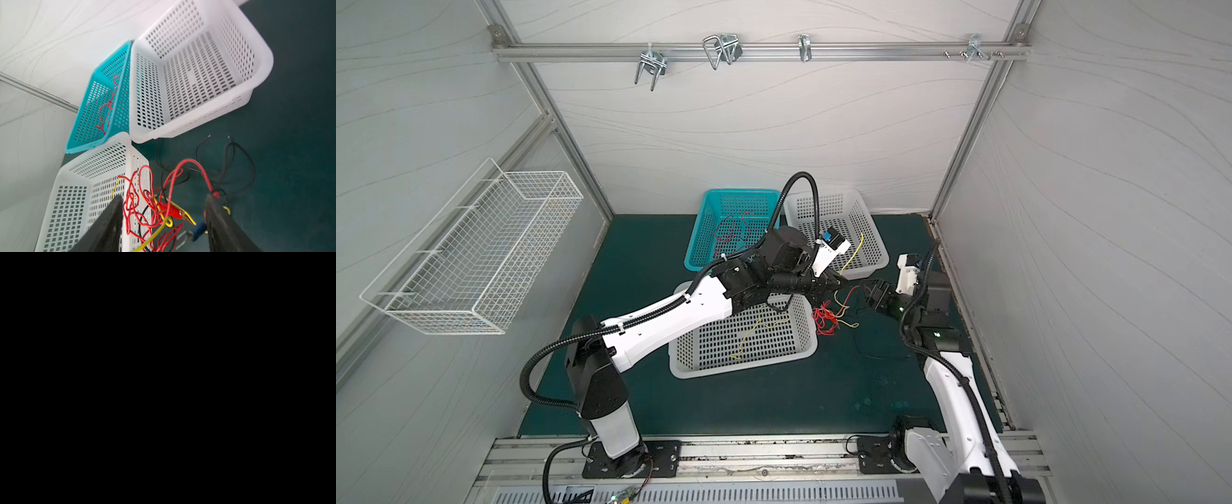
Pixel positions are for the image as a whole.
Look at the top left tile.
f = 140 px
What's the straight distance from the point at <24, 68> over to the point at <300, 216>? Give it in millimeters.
960 millimeters

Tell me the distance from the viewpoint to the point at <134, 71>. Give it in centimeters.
38.7 centimeters

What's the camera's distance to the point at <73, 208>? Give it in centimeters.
43.5 centimeters

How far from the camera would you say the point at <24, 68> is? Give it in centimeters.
59.1 centimeters

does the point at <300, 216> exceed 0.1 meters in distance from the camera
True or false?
true

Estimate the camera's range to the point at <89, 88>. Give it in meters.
0.574 meters

